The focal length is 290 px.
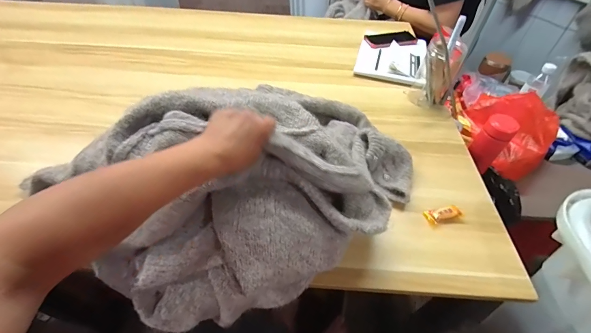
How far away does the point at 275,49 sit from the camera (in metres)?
0.882

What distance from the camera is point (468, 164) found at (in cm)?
62.2

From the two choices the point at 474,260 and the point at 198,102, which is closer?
the point at 198,102

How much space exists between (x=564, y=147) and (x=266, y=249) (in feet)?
3.162

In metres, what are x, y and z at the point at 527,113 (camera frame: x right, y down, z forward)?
(0.607, -0.138, 0.762)

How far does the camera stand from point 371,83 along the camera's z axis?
0.822 meters

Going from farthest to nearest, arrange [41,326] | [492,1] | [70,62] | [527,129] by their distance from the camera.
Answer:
[492,1], [41,326], [70,62], [527,129]

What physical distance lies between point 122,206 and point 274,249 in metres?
0.194

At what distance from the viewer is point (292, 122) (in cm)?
46.1

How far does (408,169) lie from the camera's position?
57.5cm

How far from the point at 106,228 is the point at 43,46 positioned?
0.984m

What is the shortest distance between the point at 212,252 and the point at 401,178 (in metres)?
0.378

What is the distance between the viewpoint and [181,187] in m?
0.298

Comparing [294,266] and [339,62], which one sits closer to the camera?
[294,266]

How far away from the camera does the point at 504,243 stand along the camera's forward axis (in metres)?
0.495

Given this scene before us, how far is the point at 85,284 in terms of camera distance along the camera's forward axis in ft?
3.466

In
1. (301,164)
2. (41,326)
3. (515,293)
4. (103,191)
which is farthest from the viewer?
(41,326)

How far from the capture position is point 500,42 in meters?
1.470

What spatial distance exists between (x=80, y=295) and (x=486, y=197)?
131.4 cm

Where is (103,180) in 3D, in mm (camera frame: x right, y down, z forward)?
(-170, 12, 258)

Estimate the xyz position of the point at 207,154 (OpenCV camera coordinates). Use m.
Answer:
(-0.096, -0.014, 0.320)

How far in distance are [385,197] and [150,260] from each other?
0.362m
